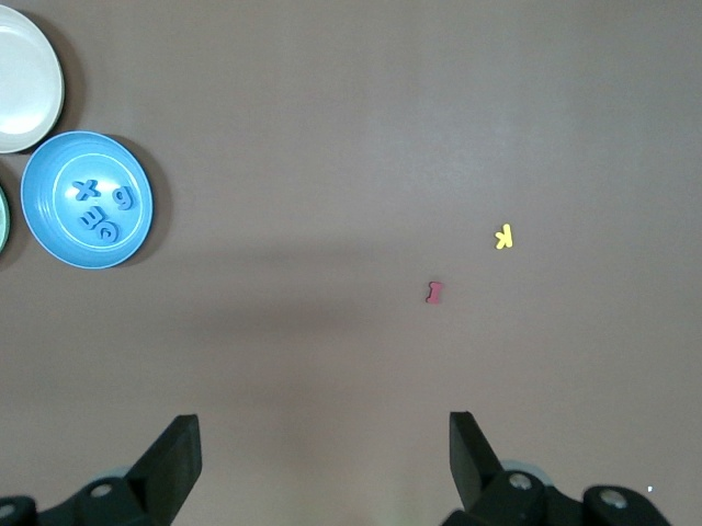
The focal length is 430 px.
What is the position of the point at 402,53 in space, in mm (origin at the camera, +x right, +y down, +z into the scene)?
(66, -286, 570)

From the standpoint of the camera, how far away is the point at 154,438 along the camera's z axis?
69.2 cm

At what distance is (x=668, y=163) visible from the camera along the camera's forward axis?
0.571 meters

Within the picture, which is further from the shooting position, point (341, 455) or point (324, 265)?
point (341, 455)

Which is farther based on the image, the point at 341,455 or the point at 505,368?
the point at 341,455

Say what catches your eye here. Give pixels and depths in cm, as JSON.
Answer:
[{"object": "blue plate", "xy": [53, 173], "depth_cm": 62.2}]

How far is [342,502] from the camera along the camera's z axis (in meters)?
0.689

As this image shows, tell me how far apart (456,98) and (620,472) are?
0.617 m

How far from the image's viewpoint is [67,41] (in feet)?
1.963

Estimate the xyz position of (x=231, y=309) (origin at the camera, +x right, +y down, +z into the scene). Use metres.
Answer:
(-0.185, 0.068, 0.647)

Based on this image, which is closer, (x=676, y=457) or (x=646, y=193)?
(x=646, y=193)

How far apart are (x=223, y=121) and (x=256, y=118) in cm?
4.8

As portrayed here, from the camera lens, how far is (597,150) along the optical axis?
57.4 cm

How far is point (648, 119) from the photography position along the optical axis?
1.848 ft

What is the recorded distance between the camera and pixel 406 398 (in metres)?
0.652

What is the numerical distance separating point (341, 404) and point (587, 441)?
0.380 meters

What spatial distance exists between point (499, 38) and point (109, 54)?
0.543m

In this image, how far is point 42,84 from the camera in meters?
0.608
